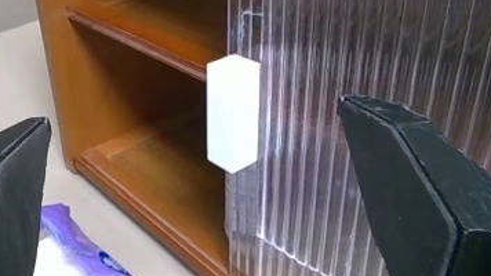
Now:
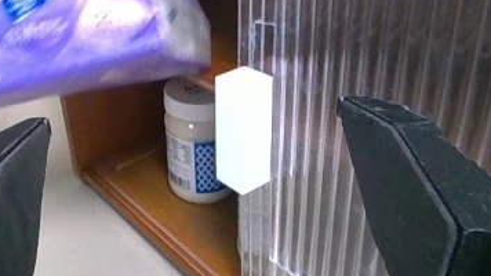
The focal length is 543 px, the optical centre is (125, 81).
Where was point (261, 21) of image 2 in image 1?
[249, 11]
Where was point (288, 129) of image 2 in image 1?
[276, 113]
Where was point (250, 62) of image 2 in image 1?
[238, 50]
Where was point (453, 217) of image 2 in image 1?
on the gripper
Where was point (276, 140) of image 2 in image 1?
[263, 122]
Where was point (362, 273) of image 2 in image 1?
[342, 244]
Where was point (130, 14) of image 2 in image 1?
moved
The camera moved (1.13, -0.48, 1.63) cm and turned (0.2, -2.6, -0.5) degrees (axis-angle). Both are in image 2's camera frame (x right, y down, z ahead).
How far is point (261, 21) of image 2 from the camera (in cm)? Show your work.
Match in image 1: (249, 11)
Lens distortion: small
Without the rotation = (249, 11) rotated by (-0.2, 2.6, 0.5) degrees = (276, 13)
Shift in x = 276 - 261 = 15 px
Pixels from centre = 276 - 125 = 151 px
Depth = (focal length × move right - pixels from centre × move ahead) / shift = (543 × 1.13 - 151 × 1.63) / 15 = (613.59 - 246.13) / 15 = 367.46 / 15 = 24.5 cm
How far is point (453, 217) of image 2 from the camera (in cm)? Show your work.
Match in image 1: it moves with the camera, so can't triangulate
Depth ≈ 7.0 cm
